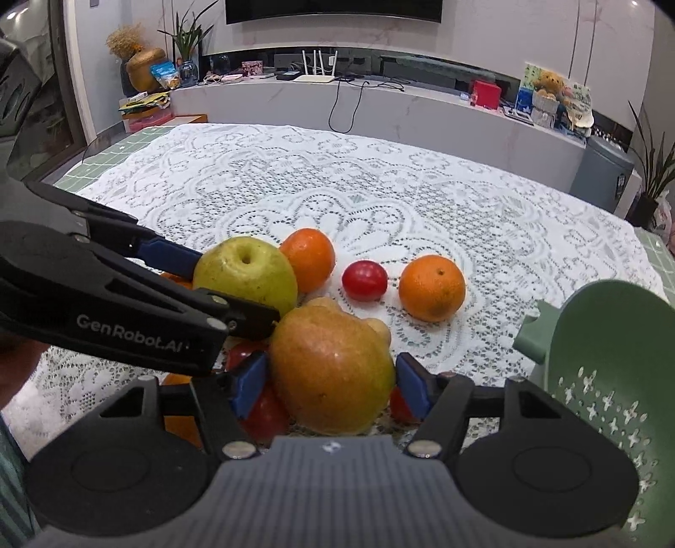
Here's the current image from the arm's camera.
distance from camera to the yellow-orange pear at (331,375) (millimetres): 117
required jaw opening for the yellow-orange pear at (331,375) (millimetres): 56
